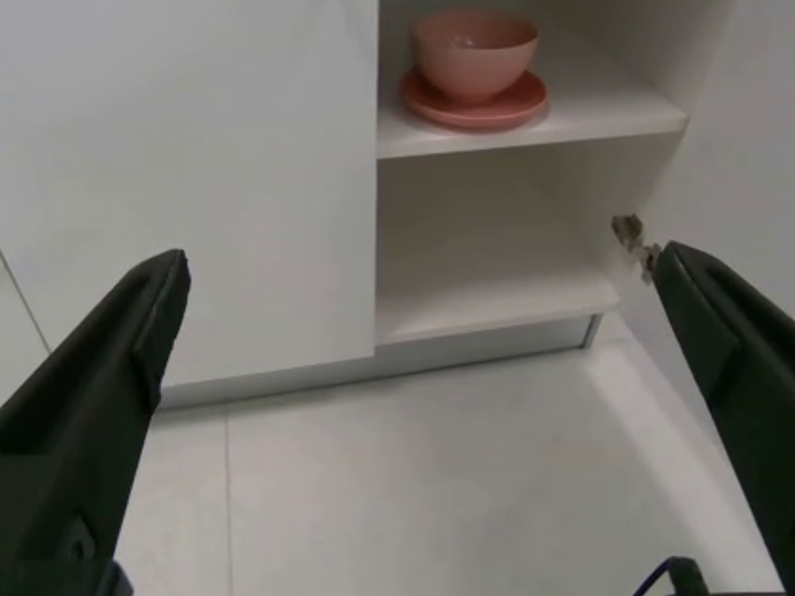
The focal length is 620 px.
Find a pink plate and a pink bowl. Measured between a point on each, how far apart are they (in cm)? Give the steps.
Pink plate: pixel (517, 105), depth: about 69.8 cm
Pink bowl: pixel (466, 67), depth: about 67.4 cm
Gap in the image plane: about 7.0 cm
Depth gap = 69.8 - 67.4 = 2.4 cm
Straight-line distance = sqrt(gap in the image plane^2 + depth gap^2) = sqrt(7.0^2 + 2.4^2) = 7.4 cm
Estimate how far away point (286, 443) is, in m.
0.851
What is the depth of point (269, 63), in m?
0.565
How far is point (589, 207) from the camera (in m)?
0.939
